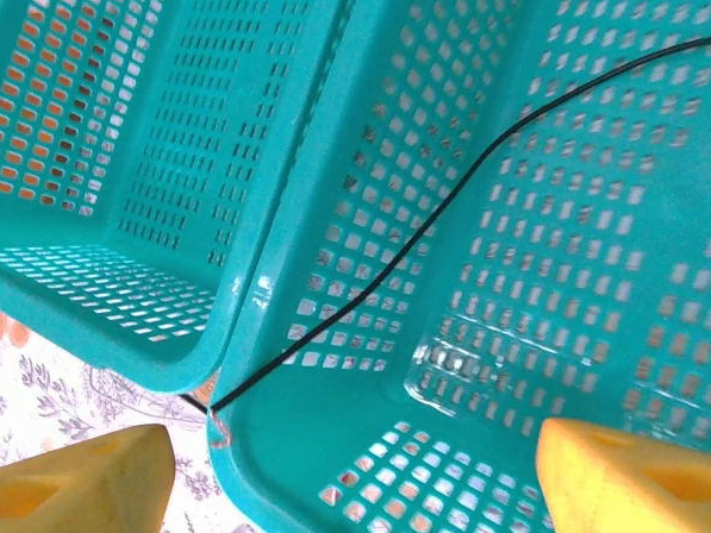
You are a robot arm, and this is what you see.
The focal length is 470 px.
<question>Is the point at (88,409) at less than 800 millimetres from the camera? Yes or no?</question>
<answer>yes</answer>
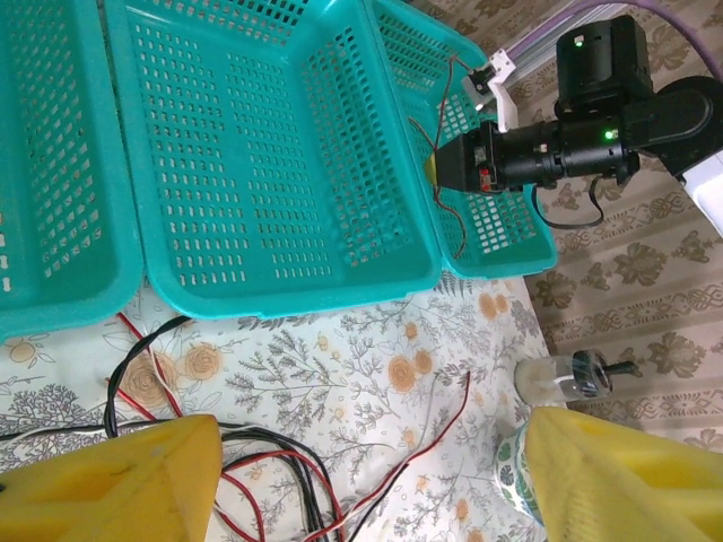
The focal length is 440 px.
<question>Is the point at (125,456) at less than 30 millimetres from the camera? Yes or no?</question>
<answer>no</answer>
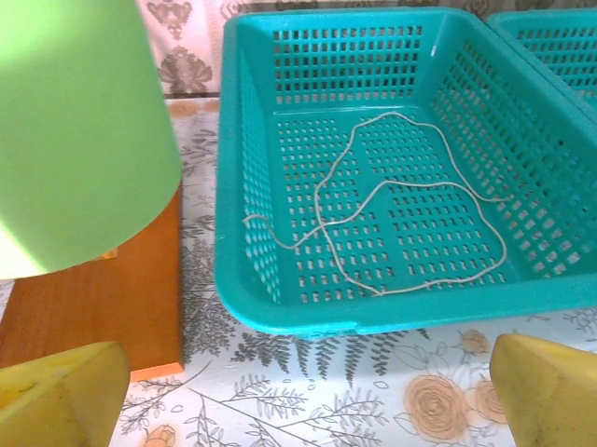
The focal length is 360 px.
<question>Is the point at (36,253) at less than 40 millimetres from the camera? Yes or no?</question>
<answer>no</answer>
